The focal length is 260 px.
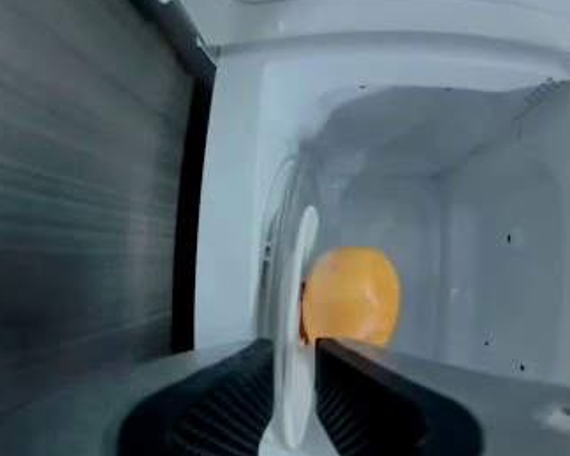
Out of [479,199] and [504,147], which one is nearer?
[504,147]

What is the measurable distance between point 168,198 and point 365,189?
281 millimetres

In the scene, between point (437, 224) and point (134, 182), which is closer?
point (134, 182)

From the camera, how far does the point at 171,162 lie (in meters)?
0.129

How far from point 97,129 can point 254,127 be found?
6.7 cm

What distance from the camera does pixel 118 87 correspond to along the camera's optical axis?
0.090 metres

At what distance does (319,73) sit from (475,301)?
0.282 m

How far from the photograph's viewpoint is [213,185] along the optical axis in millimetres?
123

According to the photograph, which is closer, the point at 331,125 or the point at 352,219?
the point at 331,125

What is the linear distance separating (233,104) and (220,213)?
0.055 meters

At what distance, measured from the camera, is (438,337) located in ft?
1.020

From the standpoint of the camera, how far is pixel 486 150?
20.0cm

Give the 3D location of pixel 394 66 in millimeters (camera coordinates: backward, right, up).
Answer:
(-114, 55, 82)

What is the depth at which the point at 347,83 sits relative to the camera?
132 millimetres

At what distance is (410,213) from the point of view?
0.335 meters

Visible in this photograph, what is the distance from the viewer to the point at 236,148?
0.121 m

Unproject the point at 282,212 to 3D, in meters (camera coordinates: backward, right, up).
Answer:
(-0.146, -0.002, 0.009)
